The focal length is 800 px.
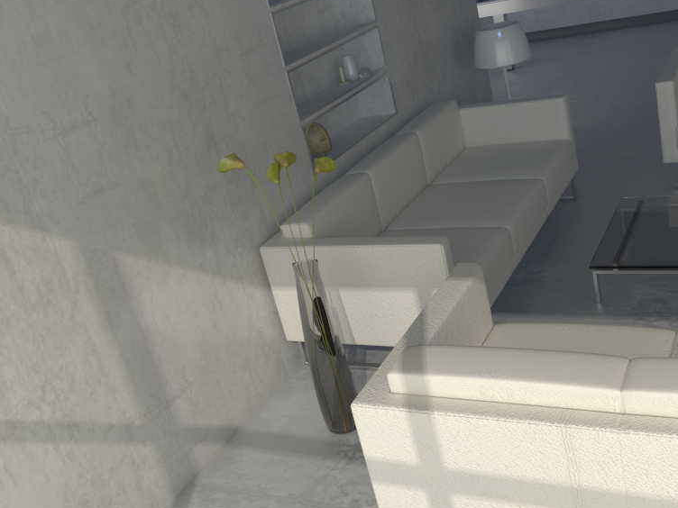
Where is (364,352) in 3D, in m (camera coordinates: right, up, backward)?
(0.11, -0.42, -3.44)

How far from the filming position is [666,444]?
1.64 m

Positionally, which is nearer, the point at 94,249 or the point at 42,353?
the point at 42,353

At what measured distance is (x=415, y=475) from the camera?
6.62 ft

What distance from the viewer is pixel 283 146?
3416mm

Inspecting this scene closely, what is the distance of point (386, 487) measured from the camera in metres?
2.09

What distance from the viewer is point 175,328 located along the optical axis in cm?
284

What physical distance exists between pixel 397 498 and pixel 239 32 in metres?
1.93

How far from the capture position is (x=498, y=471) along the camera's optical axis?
74.1 inches

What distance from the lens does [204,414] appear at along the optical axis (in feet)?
9.74

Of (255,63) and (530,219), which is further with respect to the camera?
(530,219)

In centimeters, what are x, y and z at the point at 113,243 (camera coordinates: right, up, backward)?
(-73, 3, -260)

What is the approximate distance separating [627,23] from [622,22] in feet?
0.17

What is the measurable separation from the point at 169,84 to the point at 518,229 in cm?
160

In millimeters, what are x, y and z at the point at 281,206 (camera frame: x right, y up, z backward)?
(-243, 202, -3401)

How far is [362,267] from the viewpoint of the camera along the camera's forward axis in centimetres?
300

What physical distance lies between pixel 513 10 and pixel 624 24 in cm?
252

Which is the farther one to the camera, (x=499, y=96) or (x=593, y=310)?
(x=499, y=96)

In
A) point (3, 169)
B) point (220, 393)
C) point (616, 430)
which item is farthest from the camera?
point (220, 393)

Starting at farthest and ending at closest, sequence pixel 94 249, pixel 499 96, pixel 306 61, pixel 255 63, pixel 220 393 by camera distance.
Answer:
pixel 499 96, pixel 306 61, pixel 255 63, pixel 220 393, pixel 94 249

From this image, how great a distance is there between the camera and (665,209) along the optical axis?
3.57m

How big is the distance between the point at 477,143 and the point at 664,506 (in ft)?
10.0

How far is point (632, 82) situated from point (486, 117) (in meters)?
2.55
